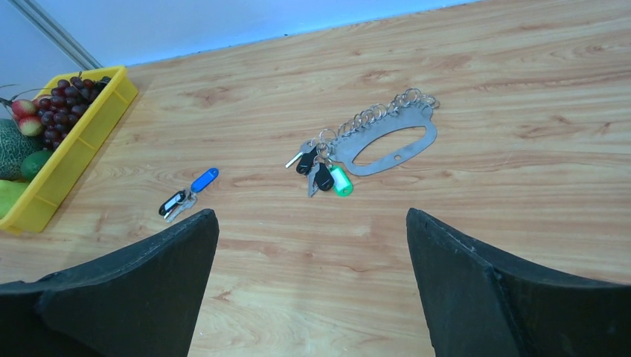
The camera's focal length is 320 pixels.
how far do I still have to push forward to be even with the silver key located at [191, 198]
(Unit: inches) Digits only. 7.7
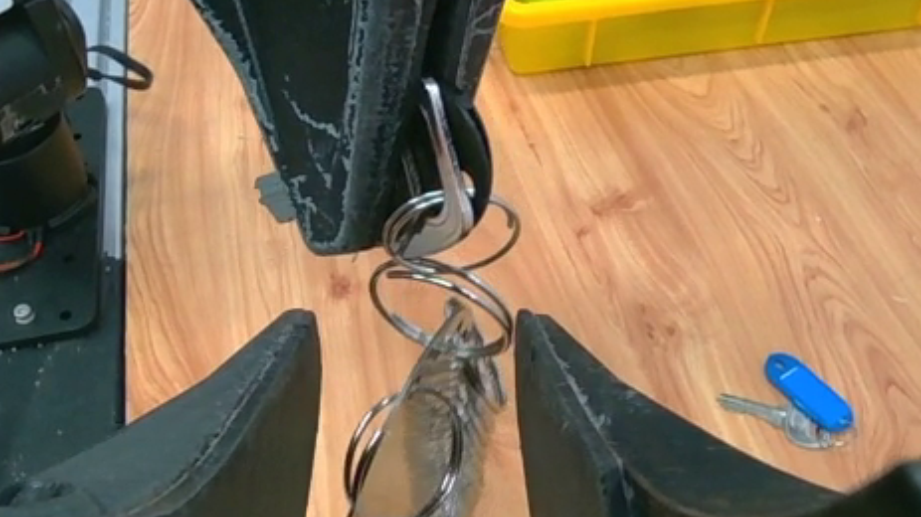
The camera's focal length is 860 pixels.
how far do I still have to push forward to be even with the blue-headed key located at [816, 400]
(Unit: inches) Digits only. 4.7
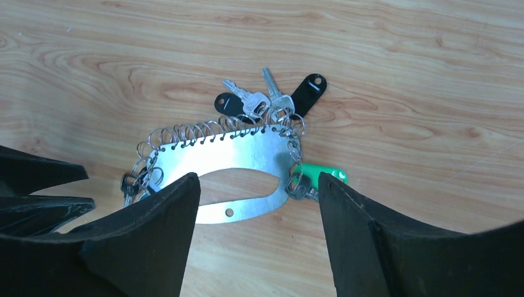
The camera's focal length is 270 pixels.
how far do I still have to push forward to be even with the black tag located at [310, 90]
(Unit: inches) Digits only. 4.5
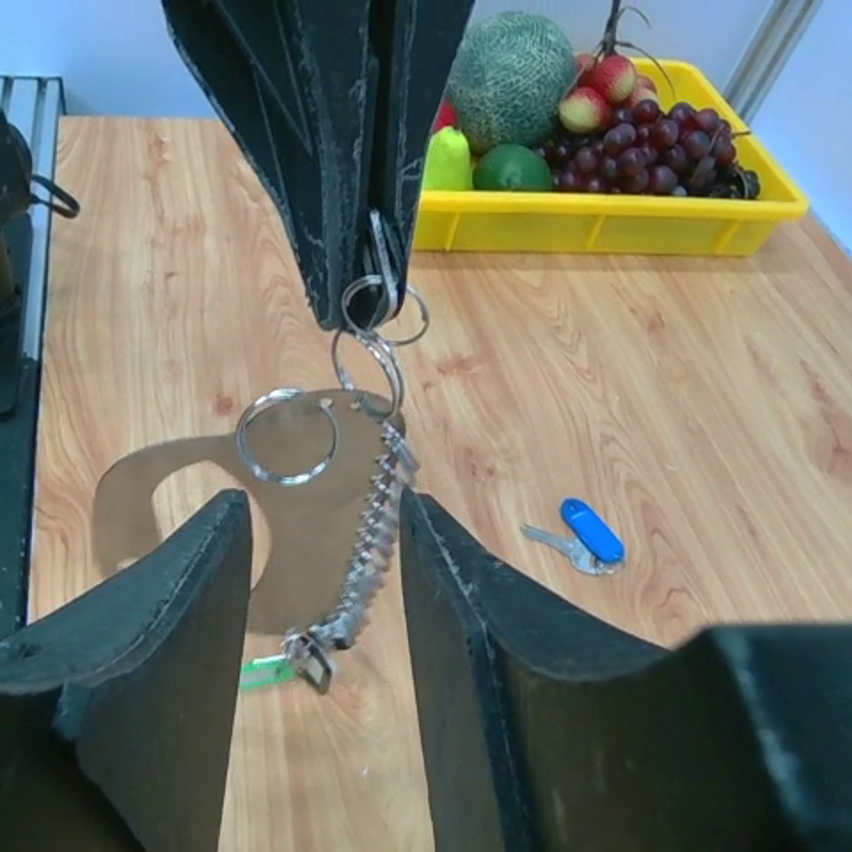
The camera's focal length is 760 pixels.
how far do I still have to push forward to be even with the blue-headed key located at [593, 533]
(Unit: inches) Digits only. 6.5
